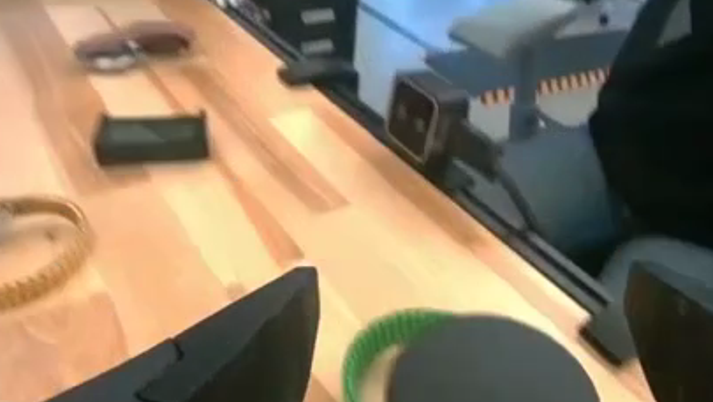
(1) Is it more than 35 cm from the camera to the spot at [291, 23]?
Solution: yes
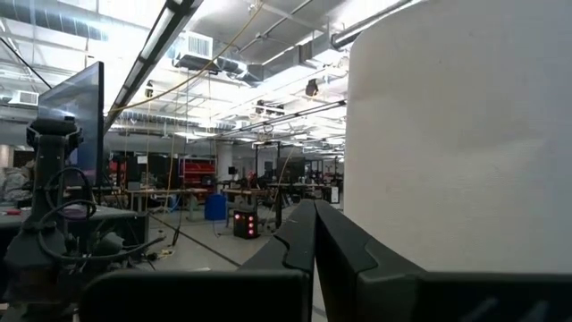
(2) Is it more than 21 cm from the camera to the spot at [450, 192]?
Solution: no
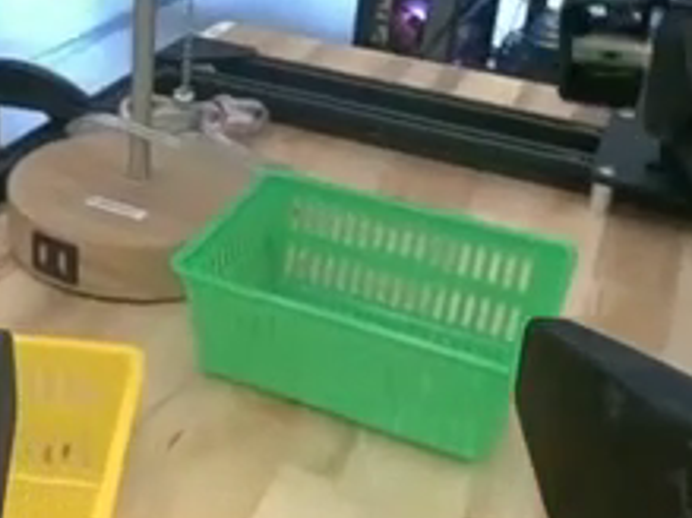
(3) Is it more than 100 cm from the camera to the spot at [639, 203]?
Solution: no
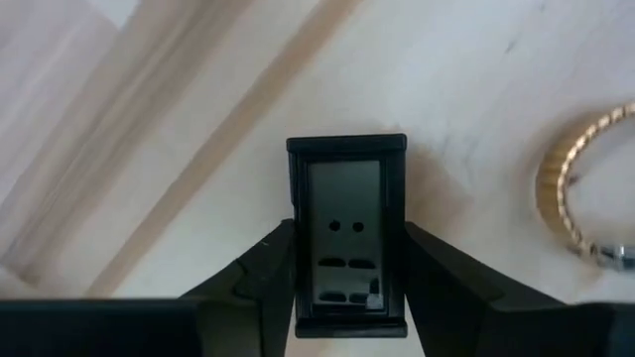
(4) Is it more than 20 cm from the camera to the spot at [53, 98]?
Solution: no
